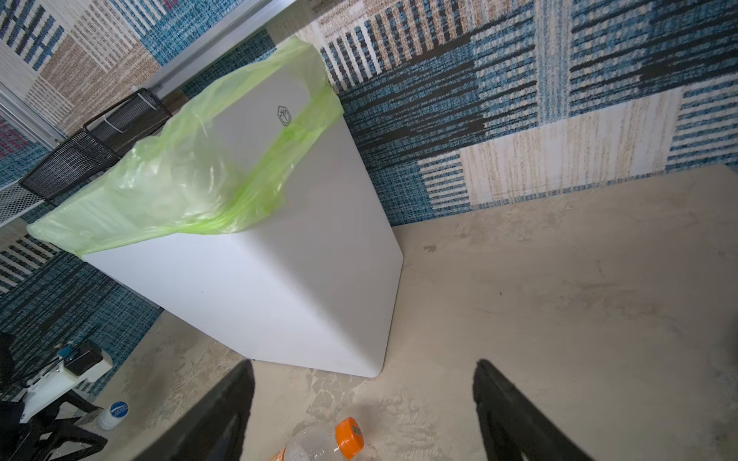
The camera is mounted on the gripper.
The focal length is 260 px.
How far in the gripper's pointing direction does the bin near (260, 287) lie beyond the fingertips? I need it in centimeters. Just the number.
11.3

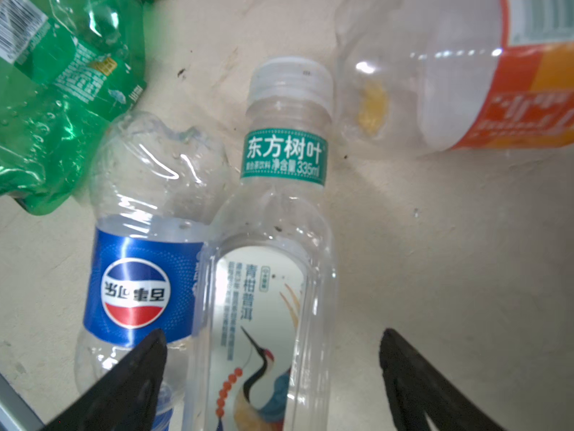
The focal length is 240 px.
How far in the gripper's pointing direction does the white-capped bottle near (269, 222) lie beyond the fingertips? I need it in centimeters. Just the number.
2.0

